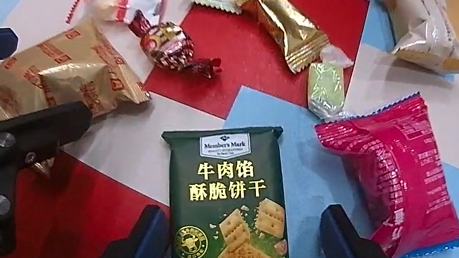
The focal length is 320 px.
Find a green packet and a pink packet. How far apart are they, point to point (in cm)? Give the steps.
Green packet: pixel (228, 229), depth ≈ 11.8 cm
Pink packet: pixel (389, 147), depth ≈ 10.9 cm
Gap across the image ≈ 6.8 cm
Depth gap = 11.8 - 10.9 = 0.9 cm
Distance = √(gap across the image² + depth gap²) = √(6.8² + 0.9²) = 6.9 cm
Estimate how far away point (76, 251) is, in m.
0.126
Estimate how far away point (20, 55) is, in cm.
12.3
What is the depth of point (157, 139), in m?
0.145
